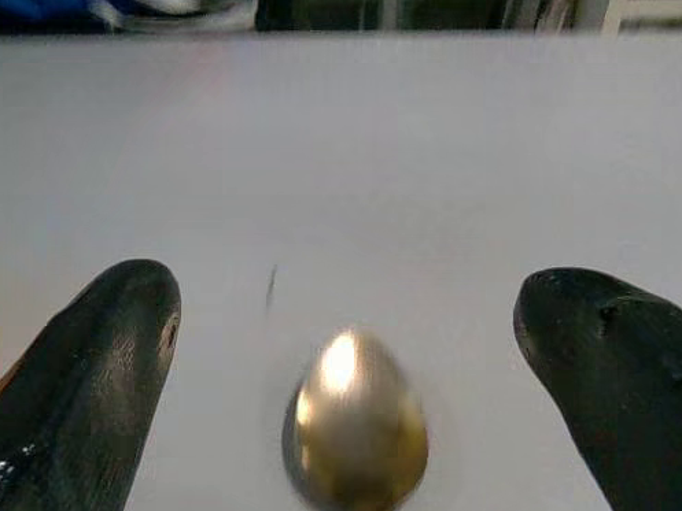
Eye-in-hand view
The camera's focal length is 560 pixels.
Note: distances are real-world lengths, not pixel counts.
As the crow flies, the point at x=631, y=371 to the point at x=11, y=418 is 3.0 inches.
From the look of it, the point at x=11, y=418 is 2.3 inches from the camera.
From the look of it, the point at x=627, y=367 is 3.0 inches from the camera.
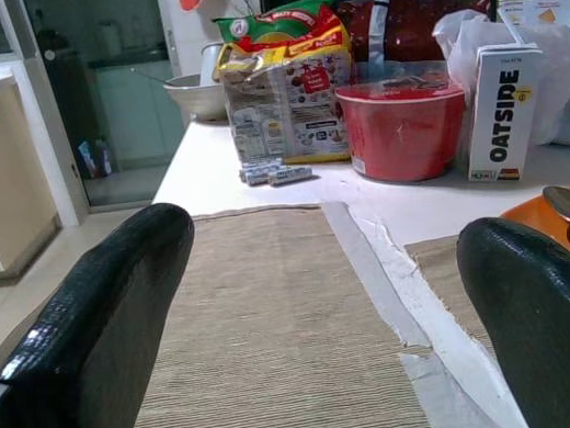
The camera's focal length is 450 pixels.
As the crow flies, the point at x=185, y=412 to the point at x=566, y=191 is 11.9 inches.
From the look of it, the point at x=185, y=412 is 8.4 inches from the camera.
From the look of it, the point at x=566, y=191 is 13.0 inches from the camera.
